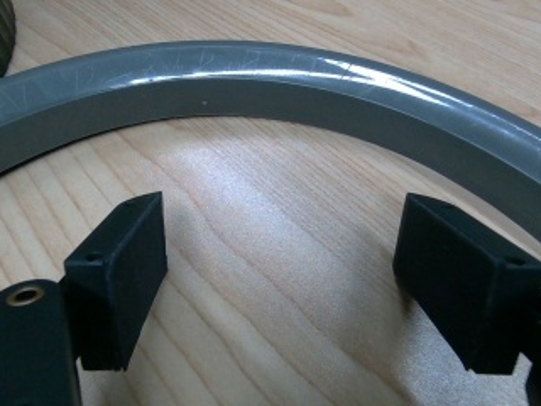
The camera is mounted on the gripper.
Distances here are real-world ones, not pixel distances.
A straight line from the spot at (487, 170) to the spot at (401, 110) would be 3.1 cm long.
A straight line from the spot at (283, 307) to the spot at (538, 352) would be 5.5 cm long.
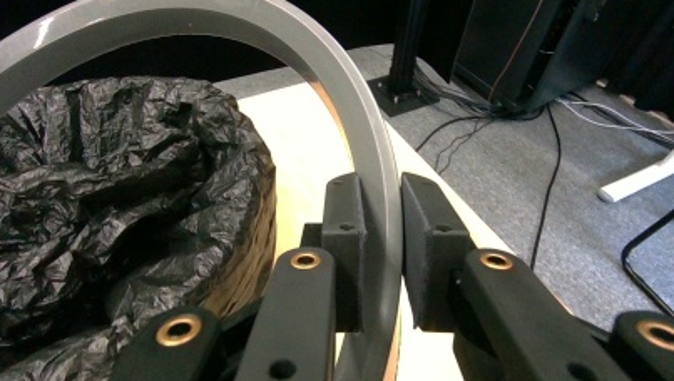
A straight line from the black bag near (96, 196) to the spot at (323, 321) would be 19.2 cm long.
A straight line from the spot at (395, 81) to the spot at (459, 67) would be 29.8 cm long.
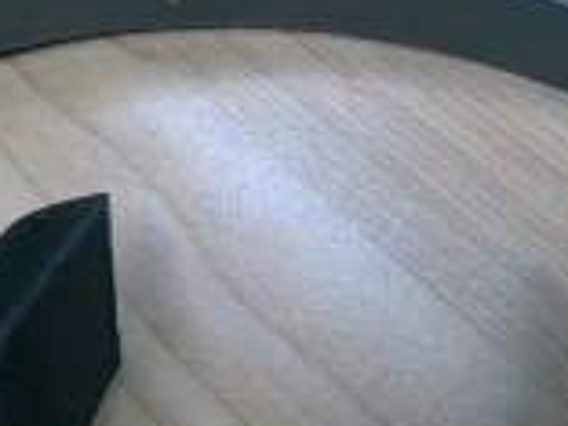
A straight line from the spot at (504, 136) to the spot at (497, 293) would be 2.7 cm long.
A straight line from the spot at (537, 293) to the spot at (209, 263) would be 4.6 cm long.
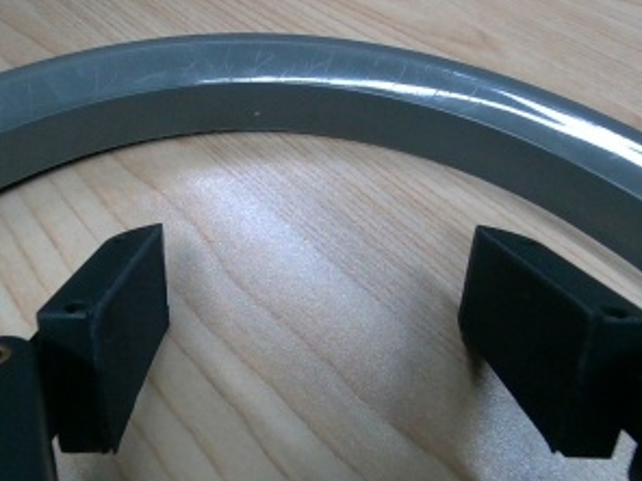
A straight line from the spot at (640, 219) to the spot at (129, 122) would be 12.4 cm long.
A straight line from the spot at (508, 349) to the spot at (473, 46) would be 11.1 cm long.
